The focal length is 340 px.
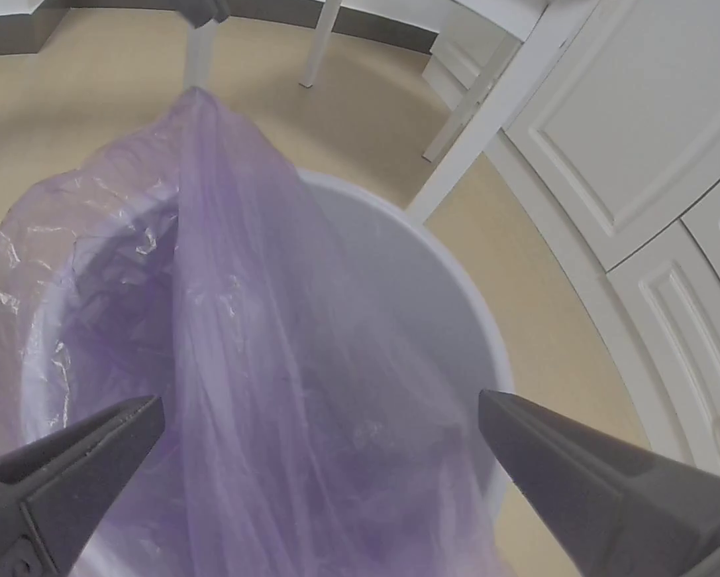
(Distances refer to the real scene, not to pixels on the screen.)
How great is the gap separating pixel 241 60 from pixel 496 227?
0.684 meters

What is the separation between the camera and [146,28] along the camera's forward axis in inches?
22.93

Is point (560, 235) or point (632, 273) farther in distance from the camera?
point (560, 235)

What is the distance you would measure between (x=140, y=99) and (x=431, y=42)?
1071 mm

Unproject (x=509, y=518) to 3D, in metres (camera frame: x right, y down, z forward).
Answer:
(0.198, 0.302, 0.401)

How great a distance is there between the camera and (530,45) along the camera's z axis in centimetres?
21.6

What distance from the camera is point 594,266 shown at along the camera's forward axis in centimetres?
65.5

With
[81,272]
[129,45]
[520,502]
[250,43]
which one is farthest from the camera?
[250,43]

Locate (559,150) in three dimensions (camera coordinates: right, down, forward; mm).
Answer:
(442, -281, 660)

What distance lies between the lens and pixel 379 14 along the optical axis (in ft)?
3.022

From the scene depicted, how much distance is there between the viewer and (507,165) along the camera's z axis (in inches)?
31.14

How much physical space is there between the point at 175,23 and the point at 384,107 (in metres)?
0.596

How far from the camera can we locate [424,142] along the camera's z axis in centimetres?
75.3

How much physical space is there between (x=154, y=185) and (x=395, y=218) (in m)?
0.141

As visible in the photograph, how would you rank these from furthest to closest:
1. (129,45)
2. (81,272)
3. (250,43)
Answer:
1. (250,43)
2. (129,45)
3. (81,272)

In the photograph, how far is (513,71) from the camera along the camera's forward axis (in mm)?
236

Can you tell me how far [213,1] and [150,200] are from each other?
0.314 feet

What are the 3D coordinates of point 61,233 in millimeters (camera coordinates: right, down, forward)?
(-123, -18, 110)

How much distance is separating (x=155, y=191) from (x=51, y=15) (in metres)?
0.852

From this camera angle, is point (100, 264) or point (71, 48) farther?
point (71, 48)

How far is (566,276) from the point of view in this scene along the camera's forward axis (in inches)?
28.18

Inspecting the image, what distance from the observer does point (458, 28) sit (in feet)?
2.588
